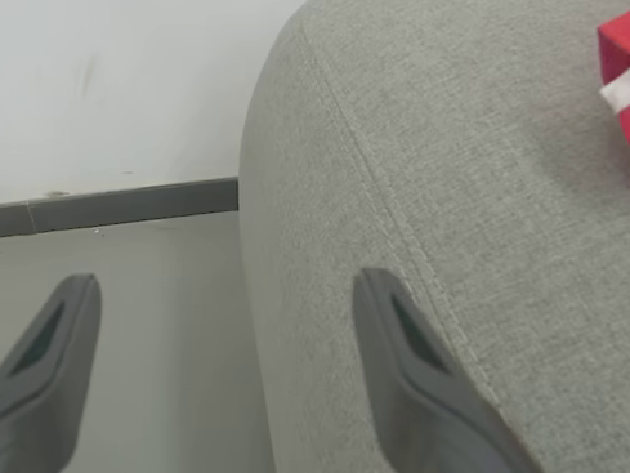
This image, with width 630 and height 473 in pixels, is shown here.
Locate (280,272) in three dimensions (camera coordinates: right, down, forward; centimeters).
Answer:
(-1.8, 1.8, 32.0)

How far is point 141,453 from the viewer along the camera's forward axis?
54.7 cm

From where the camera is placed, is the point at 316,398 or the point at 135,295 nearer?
the point at 316,398

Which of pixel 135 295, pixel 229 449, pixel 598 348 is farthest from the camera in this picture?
pixel 135 295

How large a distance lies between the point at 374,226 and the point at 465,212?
0.036 metres

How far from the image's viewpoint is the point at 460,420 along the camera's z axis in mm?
85

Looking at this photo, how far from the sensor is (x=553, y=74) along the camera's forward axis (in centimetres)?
26.5

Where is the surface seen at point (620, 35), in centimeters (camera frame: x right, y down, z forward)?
(8.5, -5.6, 20.9)

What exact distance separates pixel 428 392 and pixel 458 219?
141mm

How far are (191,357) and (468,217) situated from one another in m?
0.466

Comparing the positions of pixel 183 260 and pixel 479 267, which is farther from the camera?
pixel 183 260

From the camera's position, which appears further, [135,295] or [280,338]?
[135,295]

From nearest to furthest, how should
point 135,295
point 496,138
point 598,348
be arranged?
point 598,348 < point 496,138 < point 135,295

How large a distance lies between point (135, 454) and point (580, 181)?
45.9 centimetres

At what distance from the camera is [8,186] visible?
0.737 meters

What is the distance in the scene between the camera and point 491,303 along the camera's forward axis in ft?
0.652

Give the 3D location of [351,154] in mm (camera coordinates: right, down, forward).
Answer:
(14, -34, 282)

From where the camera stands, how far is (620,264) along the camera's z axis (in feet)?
0.634

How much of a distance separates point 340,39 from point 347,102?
0.056 metres

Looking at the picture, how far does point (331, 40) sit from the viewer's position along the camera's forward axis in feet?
1.148

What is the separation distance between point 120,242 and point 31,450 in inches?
28.46

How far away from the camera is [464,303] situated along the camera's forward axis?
20.3cm

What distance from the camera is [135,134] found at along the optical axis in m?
0.734
